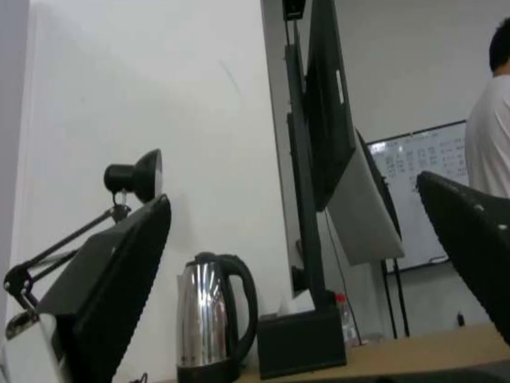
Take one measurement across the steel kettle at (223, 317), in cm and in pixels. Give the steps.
Real span ≈ 19.4 cm
Opposite edges: (177, 317), (257, 317)
Span in pixels = 257 - 177 = 80 px
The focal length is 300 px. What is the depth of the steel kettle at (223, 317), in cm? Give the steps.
Depth = focal length * real span / span in pixels = 300 * 19.4 / 80 = 72.8 cm
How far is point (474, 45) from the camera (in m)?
2.962
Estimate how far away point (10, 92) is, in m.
0.890
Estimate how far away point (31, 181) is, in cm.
90.2
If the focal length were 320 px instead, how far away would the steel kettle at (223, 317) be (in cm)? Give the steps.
Depth = focal length * real span / span in pixels = 320 * 19.4 / 80 = 77.6 cm
